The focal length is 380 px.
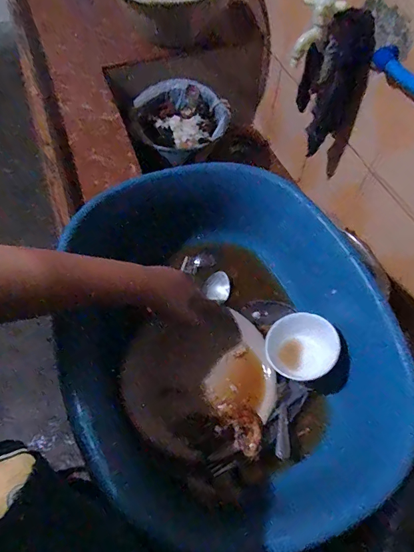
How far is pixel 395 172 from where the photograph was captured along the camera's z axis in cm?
74.4

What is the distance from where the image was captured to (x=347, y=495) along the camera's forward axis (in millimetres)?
367

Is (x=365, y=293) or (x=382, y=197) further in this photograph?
(x=382, y=197)

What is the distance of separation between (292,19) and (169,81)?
356 millimetres

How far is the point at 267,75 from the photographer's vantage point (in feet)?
3.563

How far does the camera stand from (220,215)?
0.587 m

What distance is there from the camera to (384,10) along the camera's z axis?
0.644m

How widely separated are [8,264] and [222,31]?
937mm

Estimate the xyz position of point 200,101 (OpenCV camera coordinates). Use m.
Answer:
(-0.018, -0.477, 1.033)

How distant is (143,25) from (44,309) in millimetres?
829

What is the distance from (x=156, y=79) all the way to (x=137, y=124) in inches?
6.46

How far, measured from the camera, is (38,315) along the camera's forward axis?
1.268 feet

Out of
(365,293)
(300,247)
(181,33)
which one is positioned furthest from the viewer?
(181,33)

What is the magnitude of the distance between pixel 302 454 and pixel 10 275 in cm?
40.3

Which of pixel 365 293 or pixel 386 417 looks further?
pixel 365 293

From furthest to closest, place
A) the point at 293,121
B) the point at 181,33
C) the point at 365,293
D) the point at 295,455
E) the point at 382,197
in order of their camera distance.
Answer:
the point at 293,121, the point at 181,33, the point at 382,197, the point at 365,293, the point at 295,455

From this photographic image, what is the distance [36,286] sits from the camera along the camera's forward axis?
379mm

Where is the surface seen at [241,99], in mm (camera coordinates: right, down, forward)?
(105, -534, 1141)

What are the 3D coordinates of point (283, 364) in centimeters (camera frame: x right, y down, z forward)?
(10.7, 12.4, 53.0)

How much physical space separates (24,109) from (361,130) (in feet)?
2.118

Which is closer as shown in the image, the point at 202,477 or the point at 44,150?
the point at 202,477

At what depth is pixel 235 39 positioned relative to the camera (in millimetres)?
1026

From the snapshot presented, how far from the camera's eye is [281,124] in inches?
44.28
